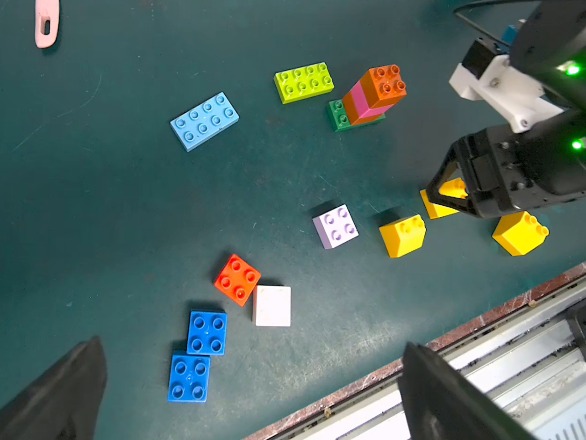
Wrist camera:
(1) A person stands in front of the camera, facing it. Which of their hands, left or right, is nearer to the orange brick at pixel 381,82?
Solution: left
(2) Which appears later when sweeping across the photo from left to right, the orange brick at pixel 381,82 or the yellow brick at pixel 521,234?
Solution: the yellow brick
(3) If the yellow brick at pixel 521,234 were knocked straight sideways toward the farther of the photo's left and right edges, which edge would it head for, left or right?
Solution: left
